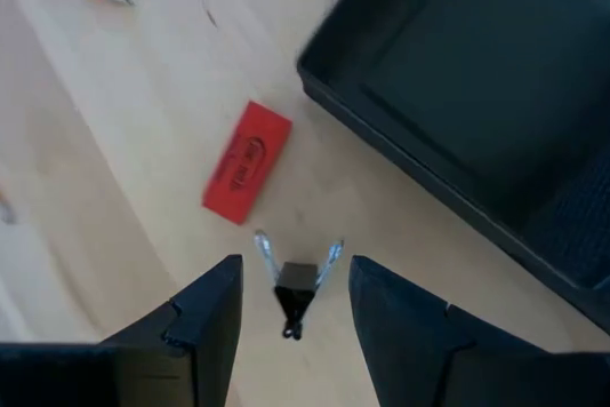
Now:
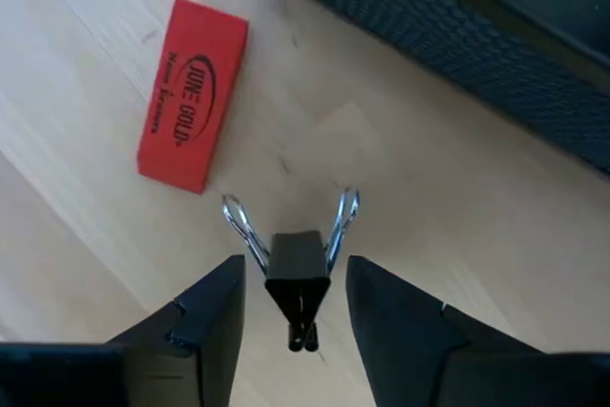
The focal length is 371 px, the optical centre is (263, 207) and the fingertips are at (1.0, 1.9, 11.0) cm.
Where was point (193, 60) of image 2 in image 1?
[252, 139]
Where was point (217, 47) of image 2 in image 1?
[269, 133]
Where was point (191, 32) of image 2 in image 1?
[253, 122]
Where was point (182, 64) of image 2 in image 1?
[244, 140]
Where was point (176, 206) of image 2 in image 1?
[223, 231]
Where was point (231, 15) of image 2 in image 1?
[281, 116]
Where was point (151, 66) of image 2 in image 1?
[224, 137]
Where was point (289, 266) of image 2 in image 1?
[291, 281]
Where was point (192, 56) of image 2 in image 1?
[252, 137]
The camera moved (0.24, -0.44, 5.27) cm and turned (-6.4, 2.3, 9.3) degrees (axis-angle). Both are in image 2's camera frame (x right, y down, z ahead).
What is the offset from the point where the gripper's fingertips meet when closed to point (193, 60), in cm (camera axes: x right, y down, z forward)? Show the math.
Same point in image 1: (252, 139)
Lens distortion: small
With the camera's turn undone = (252, 139) rotated by (6.4, -2.3, -9.3) degrees = (222, 99)
Parallax in y = 99 - 60 = 39 px
Pixels from centre = 99 - 207 = -108 px
Depth = (focal length * move down - pixels from centre * move ahead) / parallax = (371 * (-0.44) - (-108) * 5.27) / 39 = (-163.24 - (-569.16)) / 39 = 405.92 / 39 = 10.4 cm
Right of the camera = (x - centre x) * depth / focal length = (193 - 263) * 10.4 / 371 = -2.0 cm
Down from the camera = (y - centre y) * depth / focal length = (60 - 207) * 10.4 / 371 = -4.1 cm
Offset = (right, down, depth) - fingertips = (-2.0, -4.1, 10.4) - (1.0, 1.9, 11.0) = (-3.0, -6.0, -0.6) cm
Between the fingers? no
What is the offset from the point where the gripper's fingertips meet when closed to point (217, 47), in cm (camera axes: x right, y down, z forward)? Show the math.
Same point in image 1: (269, 133)
Lens distortion: small
With the camera's turn undone = (269, 133) rotated by (6.4, -2.3, -9.3) degrees = (238, 90)
Parallax in y = 90 - 47 = 43 px
Pixels from centre = 90 - 207 = -117 px
Depth = (focal length * move down - pixels from centre * move ahead) / parallax = (371 * (-0.44) - (-117) * 5.27) / 43 = (-163.24 - (-616.59)) / 43 = 453.35 / 43 = 10.5 cm
Right of the camera = (x - centre x) * depth / focal length = (217 - 263) * 10.5 / 371 = -1.3 cm
Down from the camera = (y - centre y) * depth / focal length = (47 - 207) * 10.5 / 371 = -4.5 cm
Offset = (right, down, depth) - fingertips = (-1.3, -4.5, 10.5) - (1.0, 1.9, 11.0) = (-2.3, -6.4, -0.5) cm
Between the fingers? no
